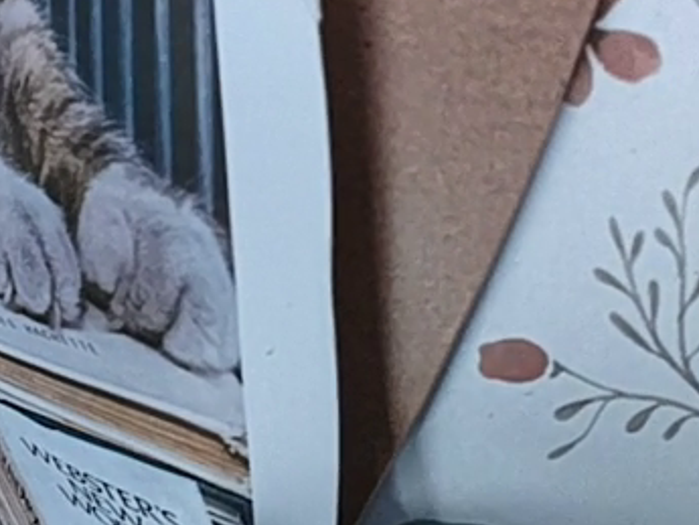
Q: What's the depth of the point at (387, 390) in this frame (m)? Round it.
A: 0.08 meters
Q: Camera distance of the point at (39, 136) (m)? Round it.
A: 0.10 meters
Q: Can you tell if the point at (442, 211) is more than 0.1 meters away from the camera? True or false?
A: false
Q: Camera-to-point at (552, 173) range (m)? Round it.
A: 0.07 meters
